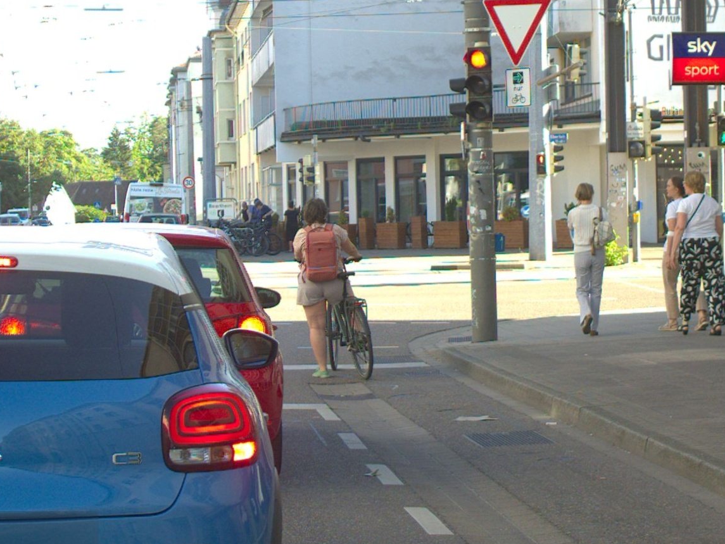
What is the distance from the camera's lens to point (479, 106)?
74.4 m

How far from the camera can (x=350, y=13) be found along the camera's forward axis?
73.8 meters

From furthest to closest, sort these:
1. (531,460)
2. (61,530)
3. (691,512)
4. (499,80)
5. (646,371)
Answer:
1. (499,80)
2. (646,371)
3. (531,460)
4. (691,512)
5. (61,530)

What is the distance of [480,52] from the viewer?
74.3m

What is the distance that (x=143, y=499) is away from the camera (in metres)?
5.63

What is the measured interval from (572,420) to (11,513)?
34.8 feet

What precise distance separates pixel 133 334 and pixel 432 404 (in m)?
12.0

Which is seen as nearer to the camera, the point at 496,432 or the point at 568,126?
the point at 496,432

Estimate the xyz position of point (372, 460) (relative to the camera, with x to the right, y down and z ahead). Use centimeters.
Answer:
(6, 118, 1373)

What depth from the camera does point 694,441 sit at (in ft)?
43.0

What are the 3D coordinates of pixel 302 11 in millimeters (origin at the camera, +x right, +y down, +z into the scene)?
(-2053, -8848, 73880)

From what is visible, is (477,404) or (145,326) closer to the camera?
(145,326)

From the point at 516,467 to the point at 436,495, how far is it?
3.95 feet

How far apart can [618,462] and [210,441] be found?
771cm

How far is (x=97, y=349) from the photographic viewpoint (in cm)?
573

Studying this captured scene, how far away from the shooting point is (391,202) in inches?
2887

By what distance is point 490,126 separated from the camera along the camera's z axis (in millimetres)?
65739

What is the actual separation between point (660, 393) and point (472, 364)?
5.24m

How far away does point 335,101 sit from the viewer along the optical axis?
243ft

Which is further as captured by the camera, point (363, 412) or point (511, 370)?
point (511, 370)

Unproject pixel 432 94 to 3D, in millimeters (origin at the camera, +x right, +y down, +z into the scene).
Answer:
(2382, -6032, 74152)

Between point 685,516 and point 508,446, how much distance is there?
11.4 ft

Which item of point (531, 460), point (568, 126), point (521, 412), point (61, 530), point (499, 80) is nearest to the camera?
point (61, 530)
